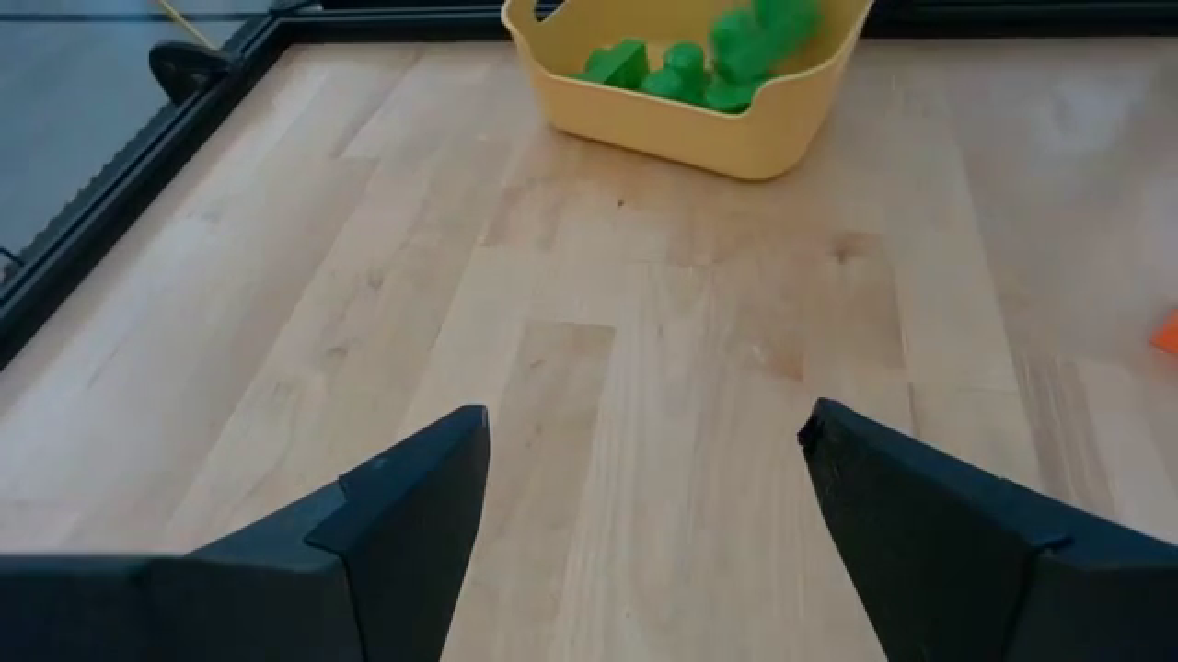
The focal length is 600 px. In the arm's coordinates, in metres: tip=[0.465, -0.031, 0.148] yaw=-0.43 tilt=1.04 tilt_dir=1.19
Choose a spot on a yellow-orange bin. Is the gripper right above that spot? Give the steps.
Yellow-orange bin: pixel (746, 146)
Going straight down, the gripper lands at: (658, 639)
Error right in the image ≈ 0.066 m
Error up in the image ≈ 0.243 m
Image right, in the arm's axes = (cos(yaw), sin(yaw)) = (cos(-0.43), sin(-0.43)) = (0.909, -0.417)
Image up, in the arm's axes = (-sin(yaw), cos(yaw)) = (0.417, 0.909)
Move = error right · image right + error up · image up = 0.066 · (0.909, -0.417) + 0.243 · (0.417, 0.909) = (0.161, 0.193) m
Goal = tip + move = (0.465, -0.031) + (0.161, 0.193) = (0.626, 0.162) m
Distance to move = √(0.161² + 0.193²) = 0.251 m
Lined up (within 0.02 m)? 0.251 ≥ 0.02, so no
